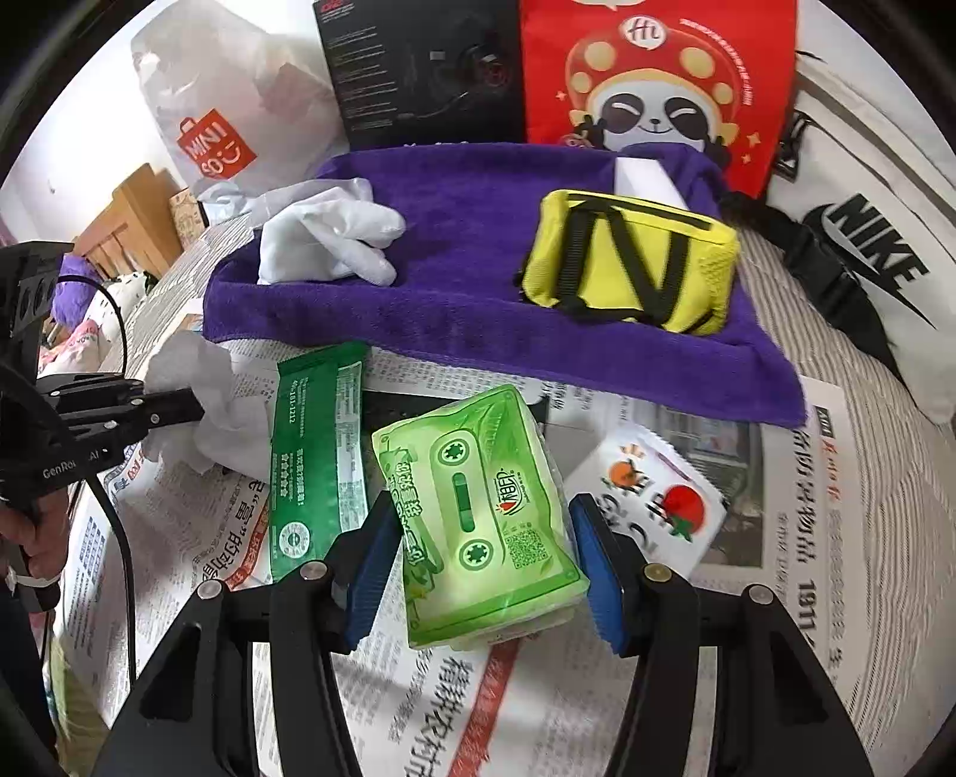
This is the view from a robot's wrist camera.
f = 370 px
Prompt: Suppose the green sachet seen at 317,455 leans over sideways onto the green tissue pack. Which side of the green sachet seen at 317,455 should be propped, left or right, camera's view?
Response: right

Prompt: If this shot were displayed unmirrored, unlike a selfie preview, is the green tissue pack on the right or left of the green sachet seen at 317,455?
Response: right

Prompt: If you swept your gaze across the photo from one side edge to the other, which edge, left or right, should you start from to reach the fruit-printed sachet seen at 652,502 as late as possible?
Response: left

